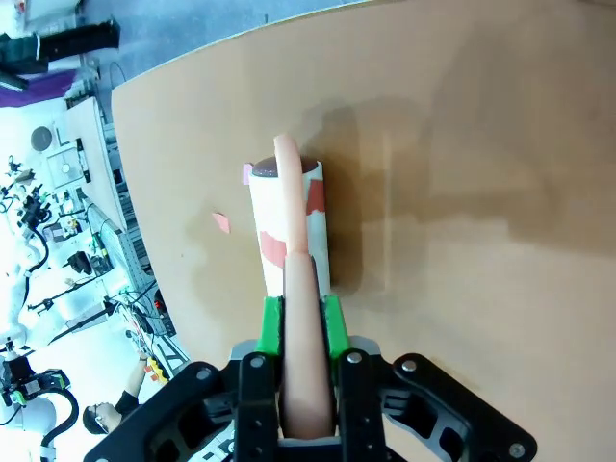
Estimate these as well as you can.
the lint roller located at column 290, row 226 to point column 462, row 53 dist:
4.4 inches.
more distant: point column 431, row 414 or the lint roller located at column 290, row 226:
The lint roller located at column 290, row 226.
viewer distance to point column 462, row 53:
4.9 inches.
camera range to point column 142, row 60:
84.2 inches.
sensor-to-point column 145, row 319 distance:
62.2 inches.
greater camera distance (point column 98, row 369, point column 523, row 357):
Point column 98, row 369.
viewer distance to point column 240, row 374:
4.1 inches.
